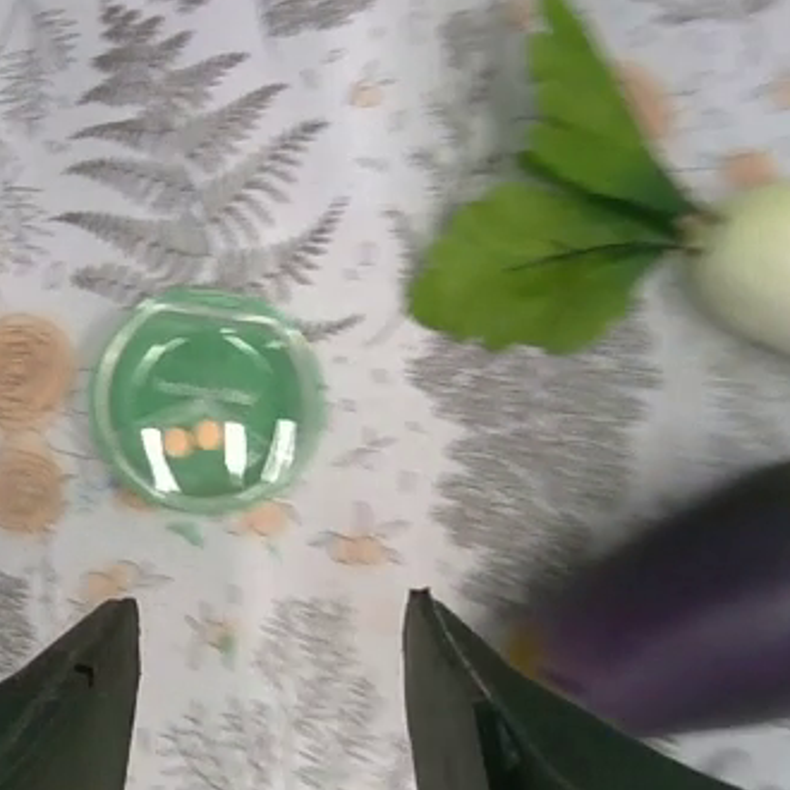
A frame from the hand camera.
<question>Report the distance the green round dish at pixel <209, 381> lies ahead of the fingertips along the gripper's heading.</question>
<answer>6.0 inches</answer>
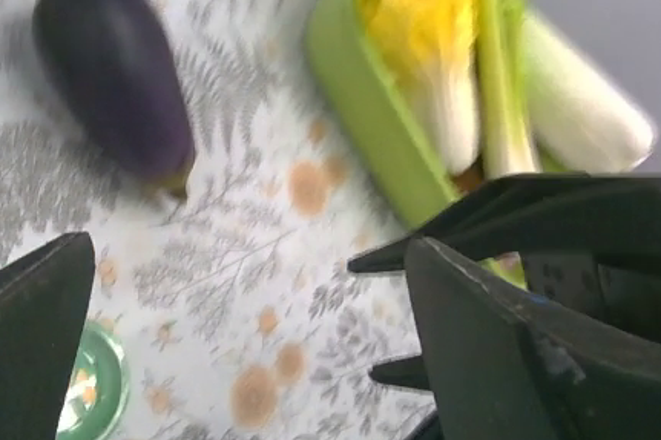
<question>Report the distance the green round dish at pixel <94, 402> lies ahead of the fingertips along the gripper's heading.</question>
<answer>1.5 inches</answer>
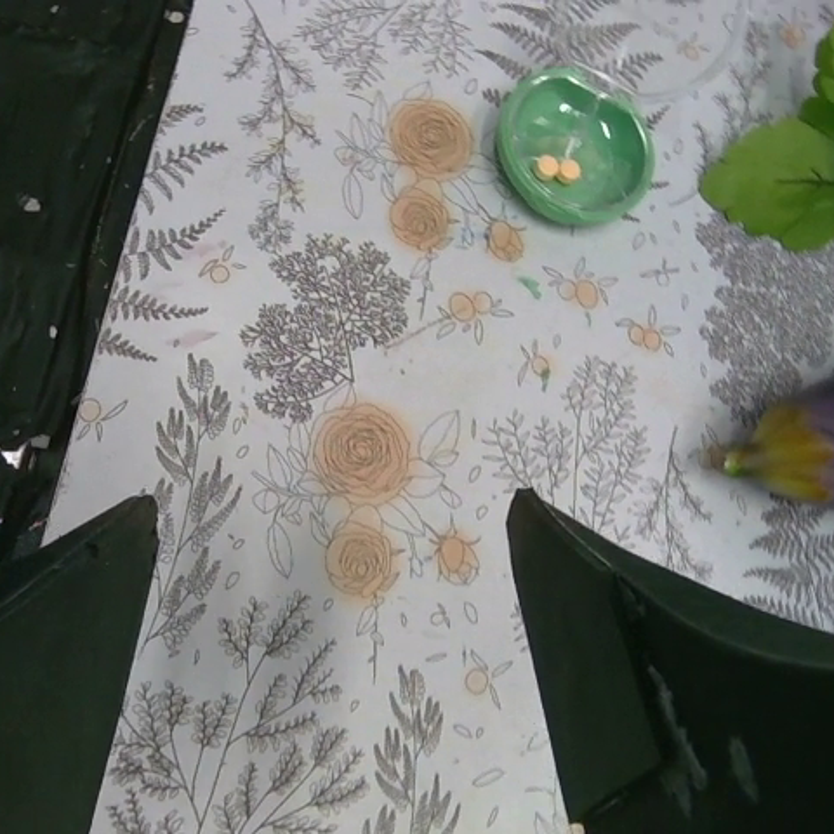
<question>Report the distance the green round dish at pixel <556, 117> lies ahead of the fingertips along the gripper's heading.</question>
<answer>9.0 inches</answer>
